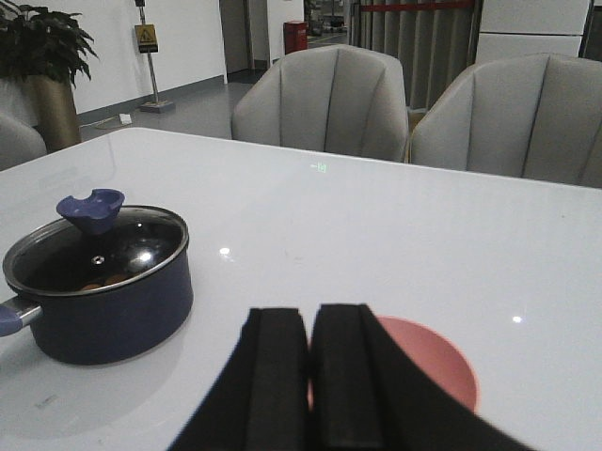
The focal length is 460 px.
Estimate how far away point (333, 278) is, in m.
0.56
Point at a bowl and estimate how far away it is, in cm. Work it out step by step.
Position in the image: (442, 365)
Opposite edges: (393, 316), (478, 394)
Size in pixels = √((478 - 393)² + (394 - 316)²) = 115 px
Actual size ≈ 9.3 cm
Depth = focal length · actual size / size in pixels = 460 · 9.3 / 115 = 37.2 cm
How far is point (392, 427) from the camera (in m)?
0.07
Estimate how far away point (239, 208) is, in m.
0.75
